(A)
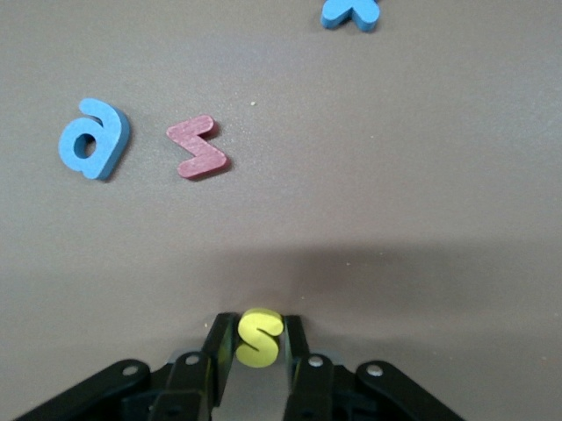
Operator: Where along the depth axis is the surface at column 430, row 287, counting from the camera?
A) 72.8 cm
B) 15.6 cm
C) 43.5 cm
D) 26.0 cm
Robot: B
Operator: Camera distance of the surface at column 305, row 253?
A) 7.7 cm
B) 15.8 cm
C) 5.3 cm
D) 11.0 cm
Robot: B
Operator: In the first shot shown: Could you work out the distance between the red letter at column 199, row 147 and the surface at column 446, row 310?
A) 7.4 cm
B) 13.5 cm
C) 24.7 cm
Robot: B
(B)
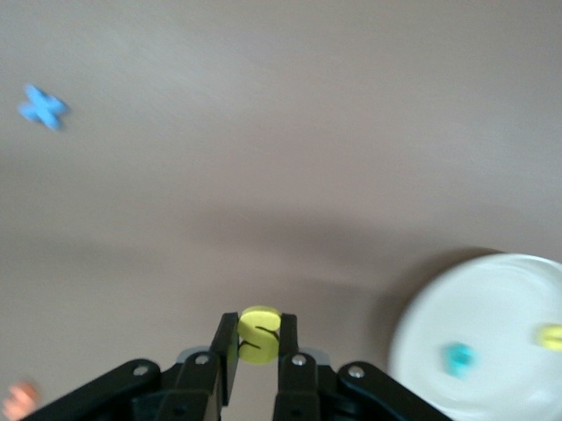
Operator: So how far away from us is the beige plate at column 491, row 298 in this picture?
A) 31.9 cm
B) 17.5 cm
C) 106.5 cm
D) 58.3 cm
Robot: A
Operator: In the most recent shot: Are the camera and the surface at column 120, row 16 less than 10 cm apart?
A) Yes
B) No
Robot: B
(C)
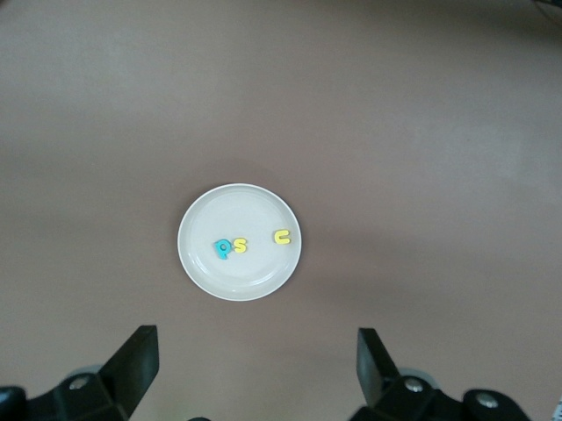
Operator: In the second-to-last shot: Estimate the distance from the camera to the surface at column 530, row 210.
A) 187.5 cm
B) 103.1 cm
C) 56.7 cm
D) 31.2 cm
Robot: D
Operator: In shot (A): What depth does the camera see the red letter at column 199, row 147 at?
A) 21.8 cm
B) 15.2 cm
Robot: B
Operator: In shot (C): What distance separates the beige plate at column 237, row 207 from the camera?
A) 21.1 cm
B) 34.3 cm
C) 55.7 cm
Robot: C
